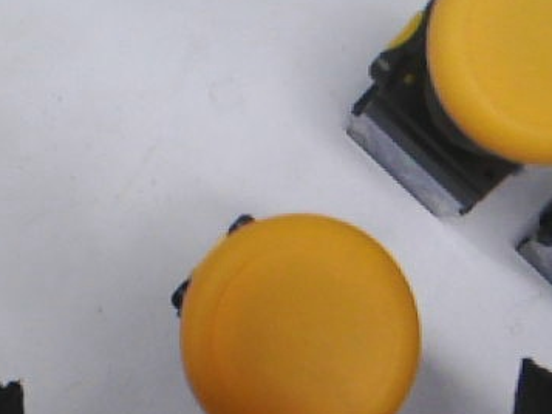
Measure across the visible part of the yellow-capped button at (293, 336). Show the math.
Actual size ≈ 3.8 cm
Edges: (181, 336), (418, 336)
Size in pixels = 418 - 181 = 237 px
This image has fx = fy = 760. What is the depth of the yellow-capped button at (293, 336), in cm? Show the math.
Distance = focal length × actual size / size in pixels = 760 × 3.8 / 237 = 12.2 cm
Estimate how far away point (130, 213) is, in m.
0.193
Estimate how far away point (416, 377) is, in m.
0.196
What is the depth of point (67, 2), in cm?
19.5
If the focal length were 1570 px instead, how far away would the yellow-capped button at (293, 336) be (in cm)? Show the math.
Distance = focal length × actual size / size in pixels = 1570 × 3.8 / 237 = 25.2 cm
